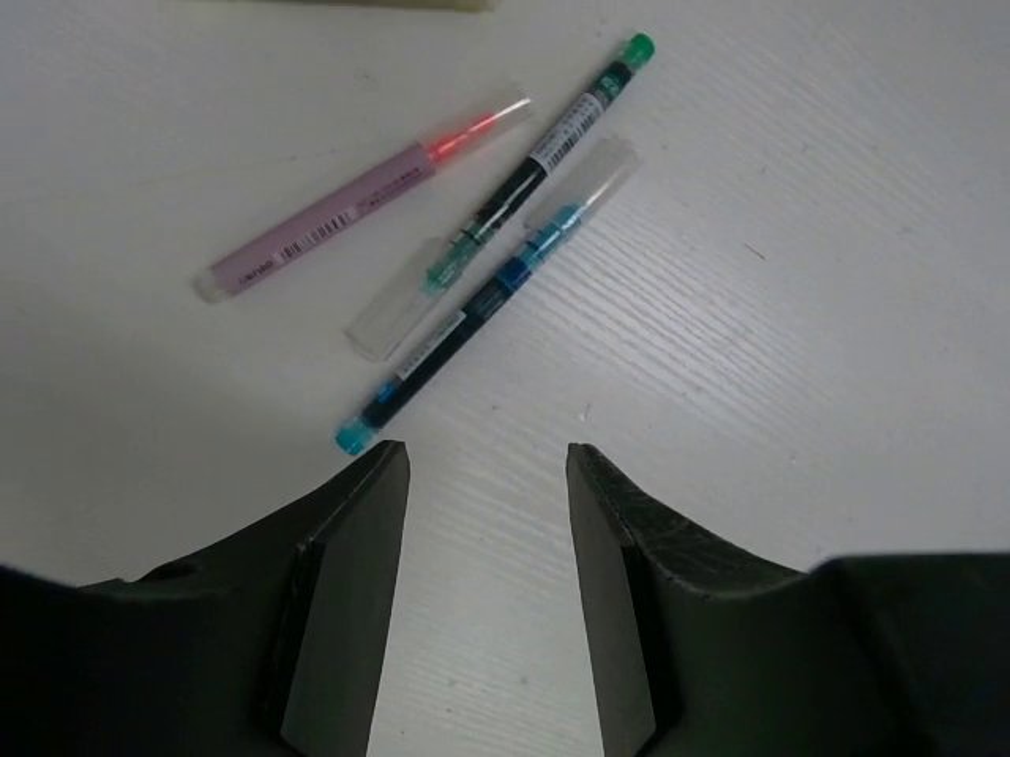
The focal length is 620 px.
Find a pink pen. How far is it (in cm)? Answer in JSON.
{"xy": [407, 169], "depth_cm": 19.8}
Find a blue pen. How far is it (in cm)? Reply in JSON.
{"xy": [611, 164], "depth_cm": 21.7}
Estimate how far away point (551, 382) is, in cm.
22.1
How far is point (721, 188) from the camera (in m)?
0.227
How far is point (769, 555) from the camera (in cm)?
24.5
